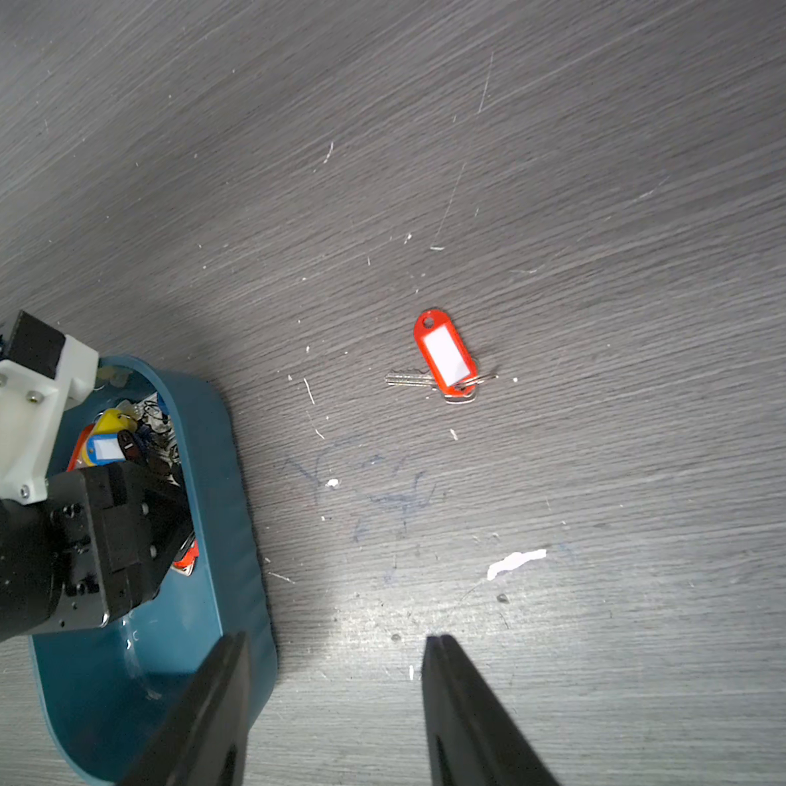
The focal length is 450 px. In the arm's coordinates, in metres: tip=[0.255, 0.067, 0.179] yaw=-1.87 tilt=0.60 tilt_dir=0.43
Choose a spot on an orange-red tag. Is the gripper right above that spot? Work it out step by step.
Orange-red tag: at (454, 369)
Where the gripper would land: (476, 488)
Error right in the picture ≈ -0.012 m
Error up in the picture ≈ 0.062 m
Picture right, in the arm's axes = (cos(yaw), sin(yaw)) = (cos(-1.87), sin(-1.87)) = (-0.295, -0.956)
Picture up, in the arm's axes = (-sin(yaw), cos(yaw)) = (0.956, -0.295)
Move = error right × picture right + error up × picture up = -0.012 × (-0.295, -0.956) + 0.062 × (0.956, -0.295) = (0.063, -0.007) m
New position = tip + move = (0.255, 0.067) + (0.063, -0.007) = (0.318, 0.060) m
Distance to move = √(0.063² + (-0.007)²) = 0.063 m
Lined up (within 0.02 m)? 0.063 ≥ 0.02, so no
